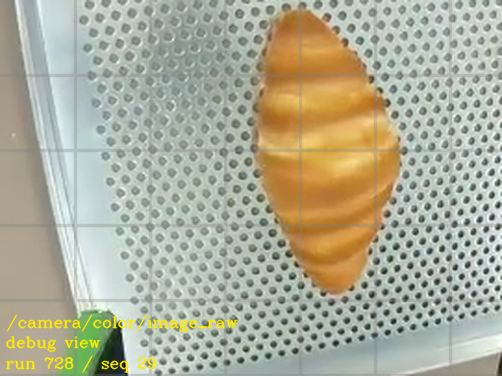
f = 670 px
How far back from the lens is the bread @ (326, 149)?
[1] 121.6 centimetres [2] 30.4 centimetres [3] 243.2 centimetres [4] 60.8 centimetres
[2] 30.4 centimetres
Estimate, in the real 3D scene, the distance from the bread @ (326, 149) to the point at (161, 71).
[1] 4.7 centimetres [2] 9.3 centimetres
[2] 9.3 centimetres
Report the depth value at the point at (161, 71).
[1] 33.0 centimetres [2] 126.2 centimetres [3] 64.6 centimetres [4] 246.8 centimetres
[1] 33.0 centimetres
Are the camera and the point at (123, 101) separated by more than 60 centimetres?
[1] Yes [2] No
[2] No
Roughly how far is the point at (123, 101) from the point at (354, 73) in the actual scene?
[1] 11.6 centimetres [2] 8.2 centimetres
[1] 11.6 centimetres
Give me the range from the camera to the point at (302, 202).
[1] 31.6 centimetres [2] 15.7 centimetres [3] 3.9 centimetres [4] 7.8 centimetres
[1] 31.6 centimetres
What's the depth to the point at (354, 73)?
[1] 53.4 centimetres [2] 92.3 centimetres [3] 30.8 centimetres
[3] 30.8 centimetres
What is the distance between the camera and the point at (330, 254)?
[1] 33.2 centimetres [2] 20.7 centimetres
[1] 33.2 centimetres
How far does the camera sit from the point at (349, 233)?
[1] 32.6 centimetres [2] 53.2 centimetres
[1] 32.6 centimetres
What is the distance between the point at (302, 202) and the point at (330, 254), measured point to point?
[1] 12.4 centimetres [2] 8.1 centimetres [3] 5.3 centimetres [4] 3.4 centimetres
[4] 3.4 centimetres
